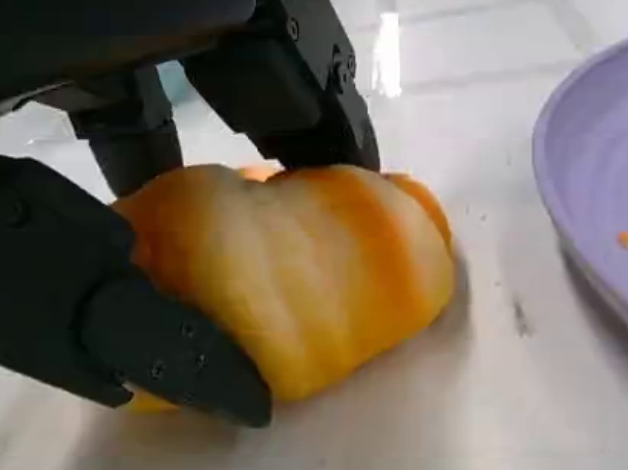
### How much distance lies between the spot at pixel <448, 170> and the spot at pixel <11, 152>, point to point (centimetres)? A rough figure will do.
24 centimeters

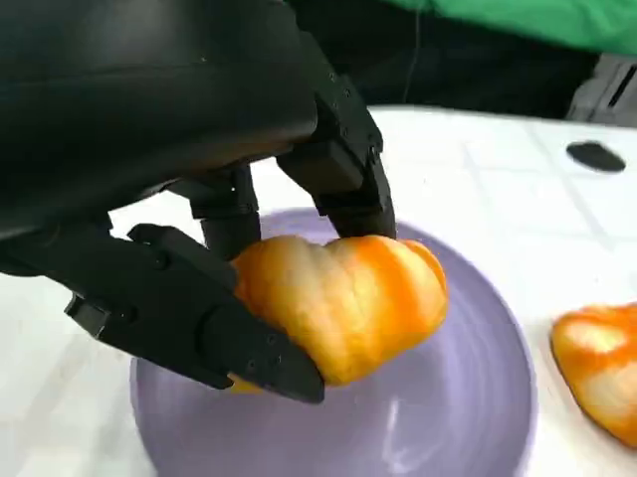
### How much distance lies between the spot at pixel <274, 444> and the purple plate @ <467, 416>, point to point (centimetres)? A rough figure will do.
10 centimeters

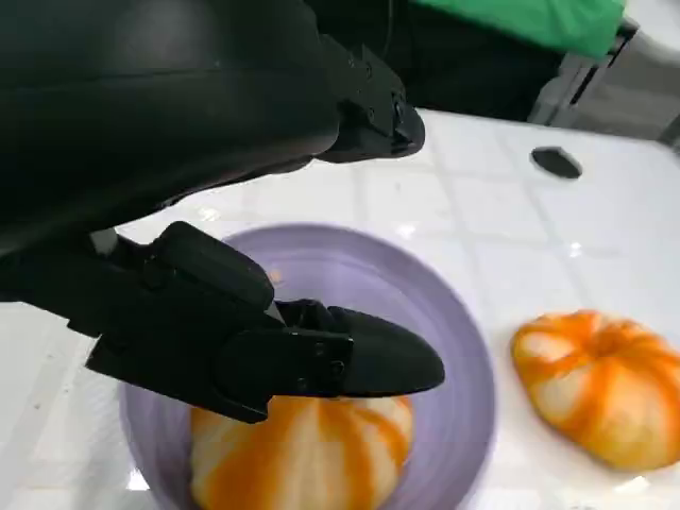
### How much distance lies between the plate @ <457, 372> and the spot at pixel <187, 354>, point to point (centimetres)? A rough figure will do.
19 centimeters

